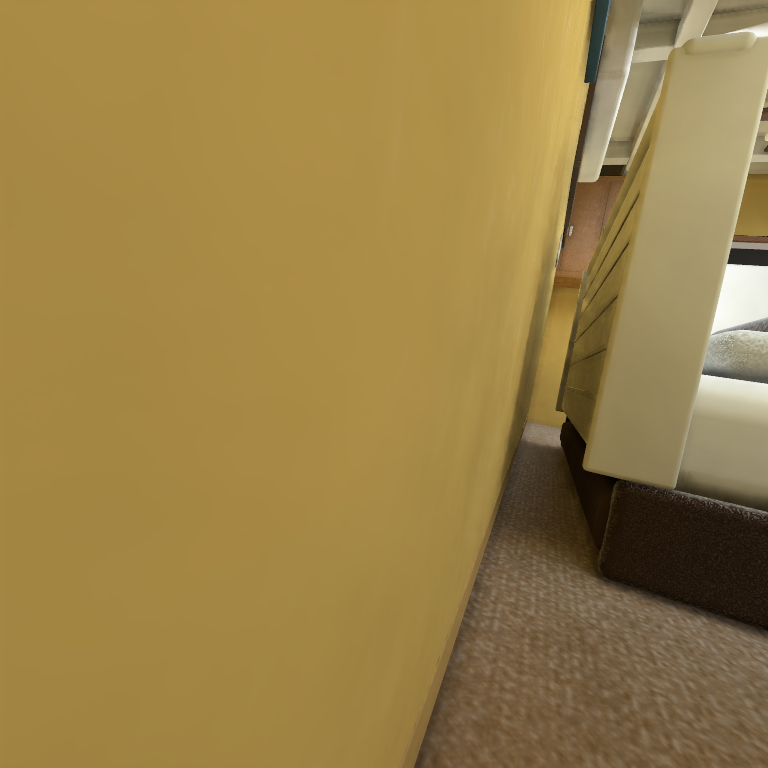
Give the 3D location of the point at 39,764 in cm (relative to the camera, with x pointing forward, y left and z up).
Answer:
(6.1, 5.3, -5.9)

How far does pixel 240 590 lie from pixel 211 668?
1.8cm

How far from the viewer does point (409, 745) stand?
0.424 m

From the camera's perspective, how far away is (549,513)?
60.22 inches

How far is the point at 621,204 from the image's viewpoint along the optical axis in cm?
180.3

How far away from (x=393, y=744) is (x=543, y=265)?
4.263ft

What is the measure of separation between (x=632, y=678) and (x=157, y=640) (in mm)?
945

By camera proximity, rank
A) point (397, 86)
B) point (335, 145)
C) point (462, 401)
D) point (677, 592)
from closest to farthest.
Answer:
point (335, 145) → point (397, 86) → point (462, 401) → point (677, 592)

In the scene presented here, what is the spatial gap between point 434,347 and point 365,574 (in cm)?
12.6

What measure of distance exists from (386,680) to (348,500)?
0.660 ft

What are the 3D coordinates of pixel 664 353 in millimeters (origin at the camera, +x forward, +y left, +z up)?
(1009, -723, 79)

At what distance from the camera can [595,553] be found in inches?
48.45

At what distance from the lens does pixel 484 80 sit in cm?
22.2

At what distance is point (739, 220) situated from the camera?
3799 millimetres

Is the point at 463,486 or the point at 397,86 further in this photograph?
the point at 463,486

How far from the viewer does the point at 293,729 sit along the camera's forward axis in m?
0.145

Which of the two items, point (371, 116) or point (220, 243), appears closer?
point (220, 243)

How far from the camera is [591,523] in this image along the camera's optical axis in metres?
1.186

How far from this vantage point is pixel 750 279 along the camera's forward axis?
3164mm

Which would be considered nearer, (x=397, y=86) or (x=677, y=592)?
(x=397, y=86)

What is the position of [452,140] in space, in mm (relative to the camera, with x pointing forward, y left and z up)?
(190, -33, 118)

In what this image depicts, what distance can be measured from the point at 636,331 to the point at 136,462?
3.956 ft

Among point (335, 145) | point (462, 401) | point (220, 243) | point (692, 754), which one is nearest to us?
point (220, 243)
